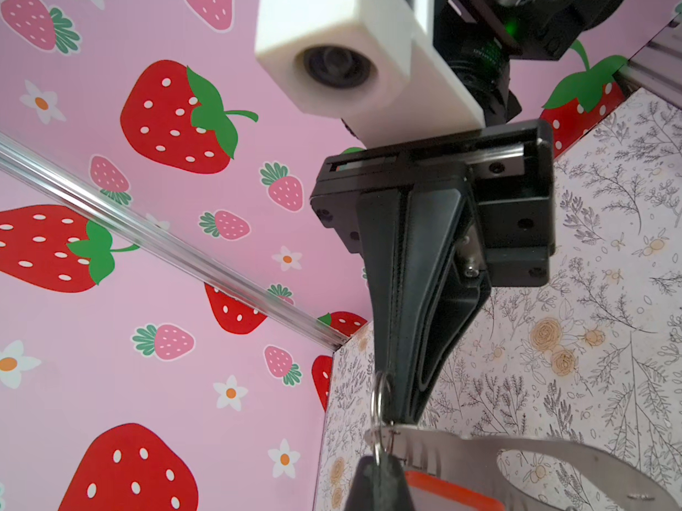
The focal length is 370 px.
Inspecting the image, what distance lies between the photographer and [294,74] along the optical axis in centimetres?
10.1

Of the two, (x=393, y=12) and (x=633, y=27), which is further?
(x=633, y=27)

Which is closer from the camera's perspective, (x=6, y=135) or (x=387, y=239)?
(x=387, y=239)

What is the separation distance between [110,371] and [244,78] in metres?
0.47

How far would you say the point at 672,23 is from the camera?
46.4 centimetres

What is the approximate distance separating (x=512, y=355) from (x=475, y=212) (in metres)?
0.35

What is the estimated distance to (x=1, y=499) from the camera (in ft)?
1.53

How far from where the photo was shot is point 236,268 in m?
0.81

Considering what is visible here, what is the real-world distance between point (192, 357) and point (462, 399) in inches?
18.95

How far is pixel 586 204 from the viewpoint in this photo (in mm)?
440

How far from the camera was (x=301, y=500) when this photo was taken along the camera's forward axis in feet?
2.12

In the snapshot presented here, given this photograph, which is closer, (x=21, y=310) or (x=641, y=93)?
(x=641, y=93)

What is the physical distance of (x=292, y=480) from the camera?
660 millimetres

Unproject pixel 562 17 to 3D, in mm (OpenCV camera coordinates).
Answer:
(108, -108, 171)

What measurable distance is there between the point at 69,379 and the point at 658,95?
0.88 meters

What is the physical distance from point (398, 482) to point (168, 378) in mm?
660

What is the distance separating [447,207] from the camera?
13.0 cm

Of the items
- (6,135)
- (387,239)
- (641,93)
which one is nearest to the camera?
(387,239)

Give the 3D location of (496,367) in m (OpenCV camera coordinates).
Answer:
(0.194, 0.131, 0.438)

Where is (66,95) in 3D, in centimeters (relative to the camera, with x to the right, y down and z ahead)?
(-42.4, -23.4, 63.7)

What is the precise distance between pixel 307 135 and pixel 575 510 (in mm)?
570

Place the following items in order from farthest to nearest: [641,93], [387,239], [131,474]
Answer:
[131,474]
[641,93]
[387,239]

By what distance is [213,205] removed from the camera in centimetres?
72.6
